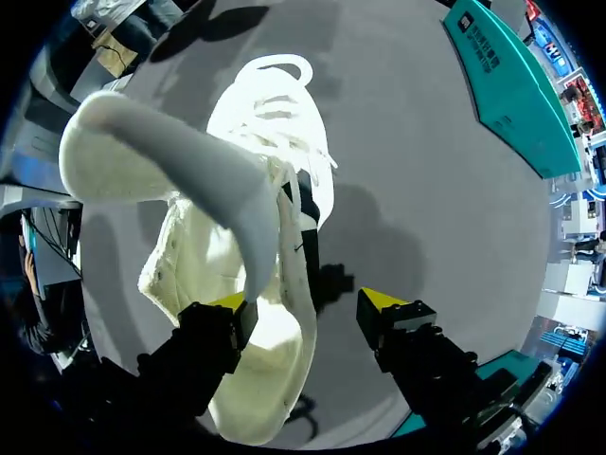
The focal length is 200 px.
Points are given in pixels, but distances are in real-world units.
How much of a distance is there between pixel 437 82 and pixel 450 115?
0.200 ft

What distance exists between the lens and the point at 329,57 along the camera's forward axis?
198 mm

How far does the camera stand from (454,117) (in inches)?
7.87

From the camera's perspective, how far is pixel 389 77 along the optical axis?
19.9 cm

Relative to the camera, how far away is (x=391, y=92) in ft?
0.65

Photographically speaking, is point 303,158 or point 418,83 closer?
point 303,158

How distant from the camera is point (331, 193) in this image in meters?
0.18

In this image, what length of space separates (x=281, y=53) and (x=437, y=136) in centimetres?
22.7

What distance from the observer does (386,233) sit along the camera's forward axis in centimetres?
18.6

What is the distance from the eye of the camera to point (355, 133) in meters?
0.19

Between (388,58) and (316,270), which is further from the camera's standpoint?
(388,58)

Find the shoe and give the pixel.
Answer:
(190, 275)

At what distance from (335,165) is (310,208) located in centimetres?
4.7

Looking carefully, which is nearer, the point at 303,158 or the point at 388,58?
the point at 303,158

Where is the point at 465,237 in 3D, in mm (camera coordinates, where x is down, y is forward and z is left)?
(23, 189, -193)

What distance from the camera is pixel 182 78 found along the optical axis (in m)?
0.19

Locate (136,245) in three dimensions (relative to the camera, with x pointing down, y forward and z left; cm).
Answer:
(3.3, 17.6, 20.6)

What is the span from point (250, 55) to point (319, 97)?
123mm
